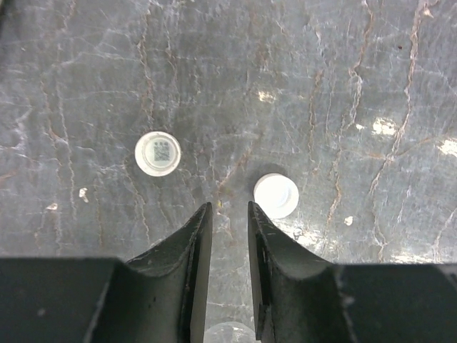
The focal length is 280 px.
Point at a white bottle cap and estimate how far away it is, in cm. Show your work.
Pixel: (158, 149)
Edge pixels: (135, 153), (180, 153)
Span in the image = 180 - 135 = 45 px
Real span ≈ 3.1 cm
Distance = focal length * real span / span in the image = 280 * 3.1 / 45 = 19.3 cm
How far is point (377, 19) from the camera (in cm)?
19.2
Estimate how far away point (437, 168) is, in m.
0.213
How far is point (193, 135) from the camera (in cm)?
20.2
